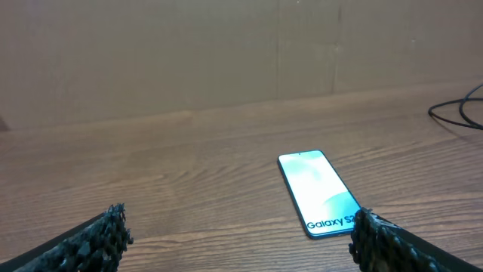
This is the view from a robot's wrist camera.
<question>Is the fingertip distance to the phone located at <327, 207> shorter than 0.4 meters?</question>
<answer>Yes</answer>
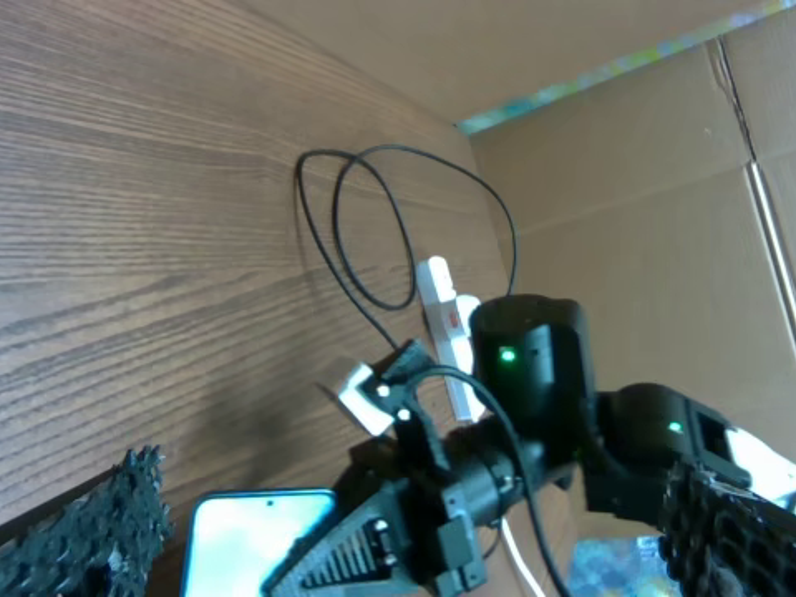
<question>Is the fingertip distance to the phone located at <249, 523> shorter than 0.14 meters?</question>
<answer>No</answer>
